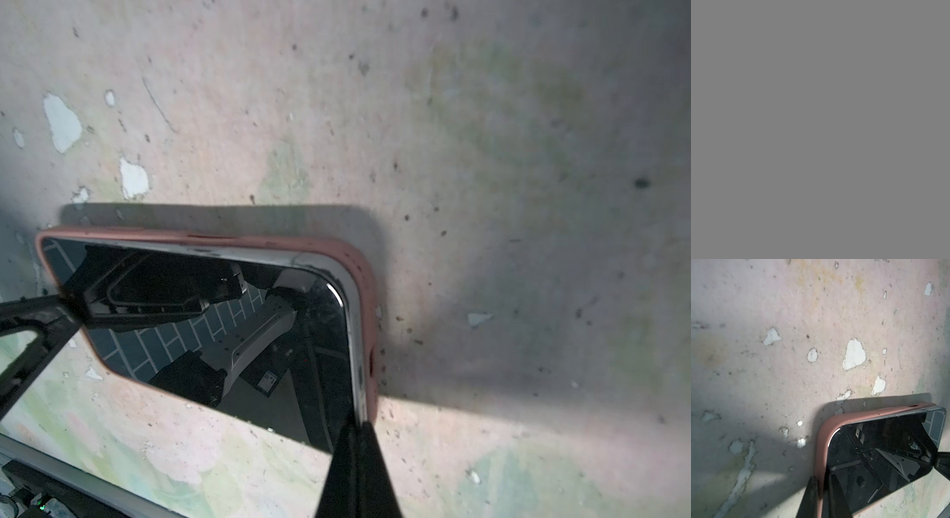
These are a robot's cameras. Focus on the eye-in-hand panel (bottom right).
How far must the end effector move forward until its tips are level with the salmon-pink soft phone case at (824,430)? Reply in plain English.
Roughly 1.3 cm.
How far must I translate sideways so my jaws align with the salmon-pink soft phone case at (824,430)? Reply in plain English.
Best guess: 0.2 cm right.
